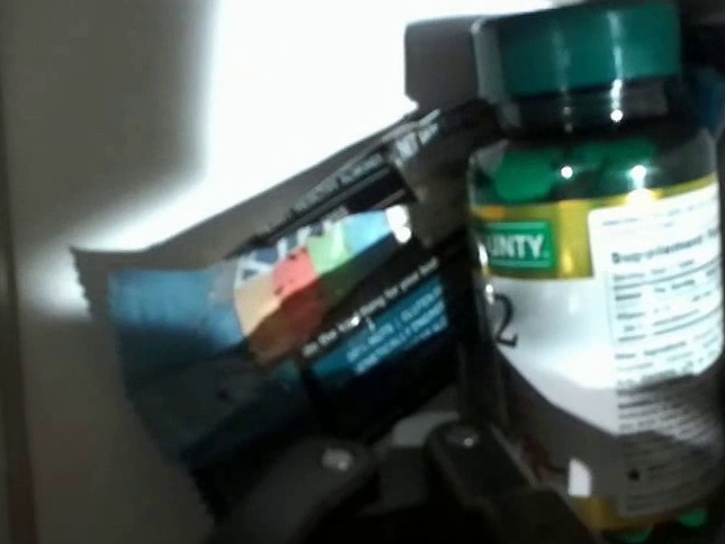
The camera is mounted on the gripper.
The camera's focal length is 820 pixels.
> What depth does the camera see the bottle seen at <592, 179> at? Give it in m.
0.140 m
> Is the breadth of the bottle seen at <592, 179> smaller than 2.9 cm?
No
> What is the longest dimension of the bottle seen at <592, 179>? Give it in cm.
9.5 cm
